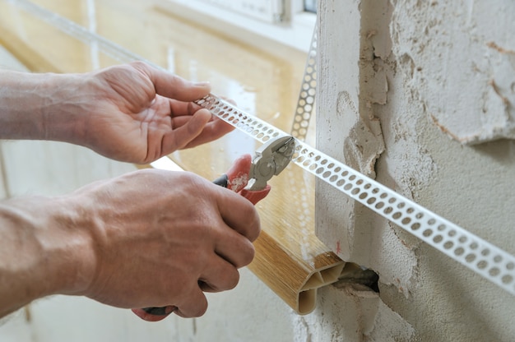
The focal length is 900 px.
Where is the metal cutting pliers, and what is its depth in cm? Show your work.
Position in the image: (246, 187)
Edge pixels: (146, 320), (285, 136)
Size in pixels = sqrt((285 - 146)**2 + (320 - 136)**2) = 231 px
Actual size ~ 16.5 cm
Depth = focal length * actual size / size in pixels = 900 * 16.5 / 231 = 64.3 cm
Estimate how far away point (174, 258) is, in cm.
60.5
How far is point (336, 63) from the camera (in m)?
0.612
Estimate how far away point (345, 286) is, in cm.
67.2
